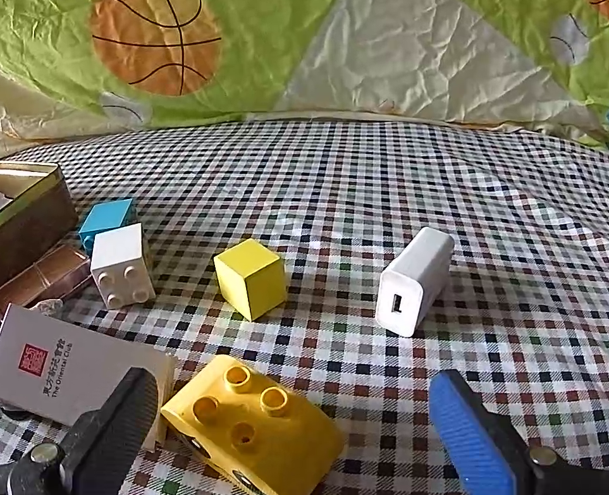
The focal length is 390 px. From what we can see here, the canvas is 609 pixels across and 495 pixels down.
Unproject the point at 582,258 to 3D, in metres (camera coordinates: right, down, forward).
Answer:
(0.206, 0.005, 0.235)

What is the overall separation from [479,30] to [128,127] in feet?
1.47

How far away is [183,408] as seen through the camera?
120 mm

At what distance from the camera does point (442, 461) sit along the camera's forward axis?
0.437 feet

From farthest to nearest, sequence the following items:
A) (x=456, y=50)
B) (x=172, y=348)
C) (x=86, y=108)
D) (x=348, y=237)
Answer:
(x=86, y=108) > (x=456, y=50) > (x=348, y=237) > (x=172, y=348)

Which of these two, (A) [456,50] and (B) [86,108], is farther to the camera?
(B) [86,108]

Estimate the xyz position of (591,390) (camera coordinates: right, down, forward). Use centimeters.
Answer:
(14.8, 7.0, 14.9)

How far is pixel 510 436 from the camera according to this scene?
73 mm

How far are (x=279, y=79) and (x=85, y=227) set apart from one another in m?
0.27

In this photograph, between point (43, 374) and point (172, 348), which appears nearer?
point (43, 374)

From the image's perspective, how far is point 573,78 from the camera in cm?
36.5

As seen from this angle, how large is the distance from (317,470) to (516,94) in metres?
0.46

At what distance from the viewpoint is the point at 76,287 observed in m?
0.21

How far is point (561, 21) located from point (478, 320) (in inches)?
15.68

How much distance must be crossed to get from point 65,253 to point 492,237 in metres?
0.30

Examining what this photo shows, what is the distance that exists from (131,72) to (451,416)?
45.6 cm

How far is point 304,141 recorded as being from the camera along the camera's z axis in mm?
401

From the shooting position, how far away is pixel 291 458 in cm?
10.8

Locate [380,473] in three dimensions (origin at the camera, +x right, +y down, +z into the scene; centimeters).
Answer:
(3.0, 8.8, 13.2)

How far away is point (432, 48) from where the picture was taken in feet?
1.22

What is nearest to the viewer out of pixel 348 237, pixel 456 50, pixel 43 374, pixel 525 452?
pixel 525 452

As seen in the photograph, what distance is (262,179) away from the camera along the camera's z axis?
1.096 ft

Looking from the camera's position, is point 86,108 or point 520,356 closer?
point 520,356
